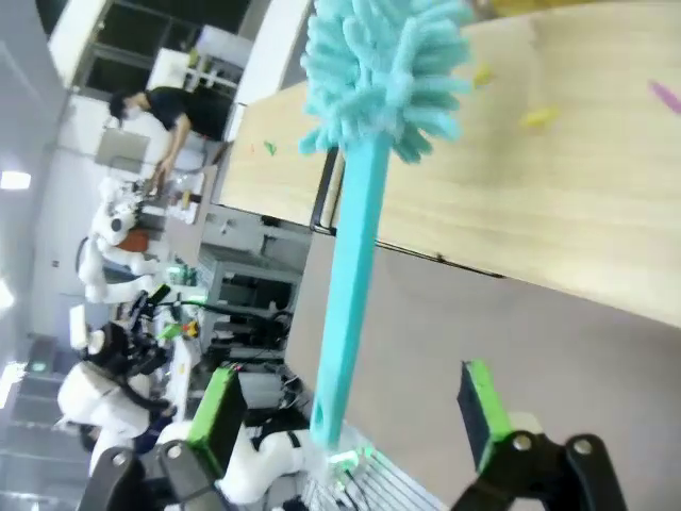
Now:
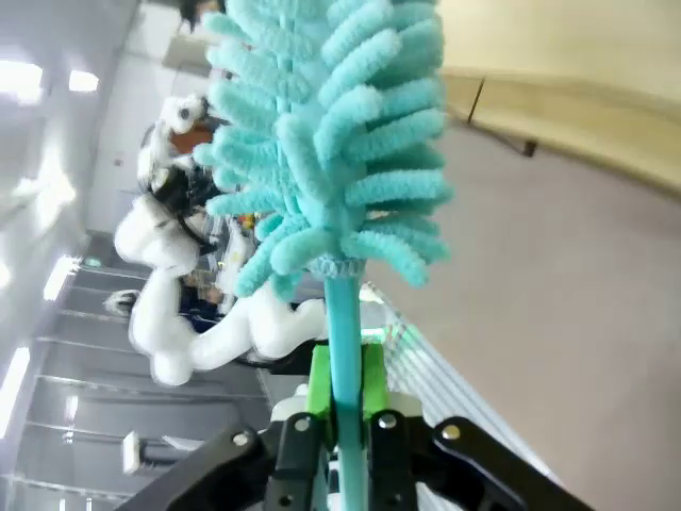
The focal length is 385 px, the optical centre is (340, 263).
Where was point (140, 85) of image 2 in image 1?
[73, 182]
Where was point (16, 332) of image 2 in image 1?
out of view
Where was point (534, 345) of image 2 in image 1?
hidden
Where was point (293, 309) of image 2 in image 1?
[255, 448]
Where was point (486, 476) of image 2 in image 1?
on the gripper
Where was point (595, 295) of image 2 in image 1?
[589, 421]
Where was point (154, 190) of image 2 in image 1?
[92, 354]
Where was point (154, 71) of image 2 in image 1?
[86, 169]
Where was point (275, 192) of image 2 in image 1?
moved
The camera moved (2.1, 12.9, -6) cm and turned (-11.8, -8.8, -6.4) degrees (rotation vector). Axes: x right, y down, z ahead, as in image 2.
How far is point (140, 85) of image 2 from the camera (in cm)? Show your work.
Same point in image 1: (73, 182)
Lens distortion: too large to triangulate
Estimated depth ≈ 499.8 cm
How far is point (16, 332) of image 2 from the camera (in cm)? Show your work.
Same point in image 1: out of view, so can't triangulate
Estimated depth ≈ 277.7 cm
